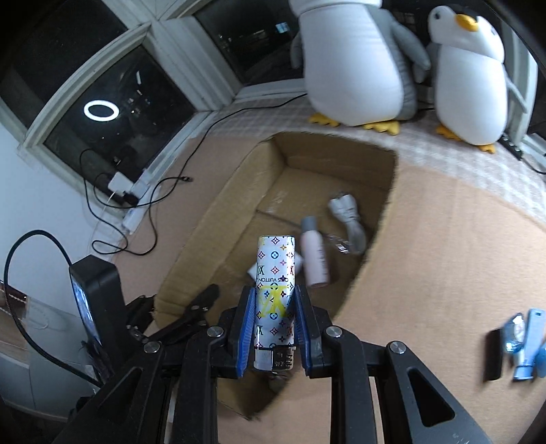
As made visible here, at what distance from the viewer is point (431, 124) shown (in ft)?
0.735

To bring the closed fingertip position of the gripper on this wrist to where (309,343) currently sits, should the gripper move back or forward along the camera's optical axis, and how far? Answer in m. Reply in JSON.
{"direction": "back", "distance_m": 0.058}

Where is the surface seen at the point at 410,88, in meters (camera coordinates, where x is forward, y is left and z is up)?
(0.189, -0.188, 0.204)

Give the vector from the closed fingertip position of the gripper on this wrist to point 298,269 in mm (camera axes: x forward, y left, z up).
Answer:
(72, -22, 6)

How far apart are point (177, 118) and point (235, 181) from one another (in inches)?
17.57

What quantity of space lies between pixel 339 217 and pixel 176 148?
488 millimetres

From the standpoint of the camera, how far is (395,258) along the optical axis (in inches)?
7.08

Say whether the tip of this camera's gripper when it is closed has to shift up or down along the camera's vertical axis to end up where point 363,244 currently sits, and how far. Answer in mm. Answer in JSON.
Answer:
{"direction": "up", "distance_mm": 30}

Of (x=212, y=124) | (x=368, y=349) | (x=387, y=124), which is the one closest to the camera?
(x=368, y=349)

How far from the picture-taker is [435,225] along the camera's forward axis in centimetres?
17.3

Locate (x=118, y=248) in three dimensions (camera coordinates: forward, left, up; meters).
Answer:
(0.406, 0.377, -0.028)

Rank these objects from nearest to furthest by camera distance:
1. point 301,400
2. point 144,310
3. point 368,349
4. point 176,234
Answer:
point 368,349
point 301,400
point 144,310
point 176,234

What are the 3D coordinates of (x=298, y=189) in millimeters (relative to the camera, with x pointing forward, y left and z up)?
(256, -30, 60)

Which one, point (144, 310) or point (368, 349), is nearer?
point (368, 349)

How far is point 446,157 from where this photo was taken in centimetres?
19.4

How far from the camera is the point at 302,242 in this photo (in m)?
0.205

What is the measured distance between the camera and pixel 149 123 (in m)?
0.436

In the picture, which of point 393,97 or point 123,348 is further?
point 393,97

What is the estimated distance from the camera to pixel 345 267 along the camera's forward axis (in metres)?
0.192

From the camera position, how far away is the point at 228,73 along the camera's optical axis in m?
0.439

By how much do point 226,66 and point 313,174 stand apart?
45.2 cm

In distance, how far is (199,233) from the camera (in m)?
0.221

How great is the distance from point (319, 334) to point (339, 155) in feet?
0.643

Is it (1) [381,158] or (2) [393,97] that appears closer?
(1) [381,158]

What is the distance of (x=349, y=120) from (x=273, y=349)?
0.308 m

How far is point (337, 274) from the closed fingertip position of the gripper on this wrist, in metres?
0.087

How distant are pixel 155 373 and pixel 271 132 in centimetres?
39.1
